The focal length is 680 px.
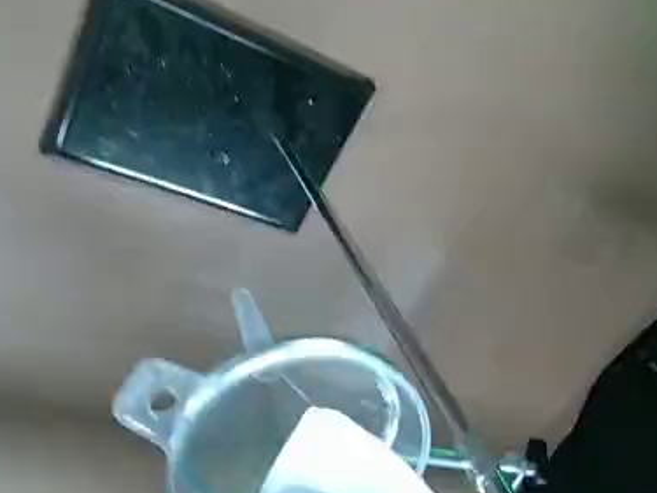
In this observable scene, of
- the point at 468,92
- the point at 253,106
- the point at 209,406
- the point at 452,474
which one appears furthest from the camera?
the point at 452,474

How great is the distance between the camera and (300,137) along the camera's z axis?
514mm

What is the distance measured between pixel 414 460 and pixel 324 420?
0.241 feet

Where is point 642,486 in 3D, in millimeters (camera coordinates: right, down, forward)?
(371, 284, 792)

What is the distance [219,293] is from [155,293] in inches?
2.18

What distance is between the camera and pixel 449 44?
533mm

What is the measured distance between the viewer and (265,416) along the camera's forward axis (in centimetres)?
21.7

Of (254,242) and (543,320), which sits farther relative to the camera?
(543,320)

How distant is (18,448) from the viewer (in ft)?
1.949

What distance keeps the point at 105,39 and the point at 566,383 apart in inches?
24.99

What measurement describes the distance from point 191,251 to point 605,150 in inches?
15.05

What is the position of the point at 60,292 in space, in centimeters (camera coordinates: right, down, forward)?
(-21.3, 3.6, 52.8)

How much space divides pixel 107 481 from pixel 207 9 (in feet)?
1.501

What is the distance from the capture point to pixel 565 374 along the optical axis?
31.38 inches

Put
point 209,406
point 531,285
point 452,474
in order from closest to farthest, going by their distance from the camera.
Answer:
point 209,406 → point 531,285 → point 452,474

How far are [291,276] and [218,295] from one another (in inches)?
2.62

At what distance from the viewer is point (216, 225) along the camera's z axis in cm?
54.4

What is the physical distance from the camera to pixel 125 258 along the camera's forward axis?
533mm

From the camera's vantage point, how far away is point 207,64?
464 mm

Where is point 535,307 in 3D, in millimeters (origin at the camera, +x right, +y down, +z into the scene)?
(216, 65, 718)

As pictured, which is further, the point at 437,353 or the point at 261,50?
the point at 437,353

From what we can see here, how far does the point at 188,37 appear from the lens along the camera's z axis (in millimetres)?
451

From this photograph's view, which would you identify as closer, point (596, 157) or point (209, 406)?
point (209, 406)
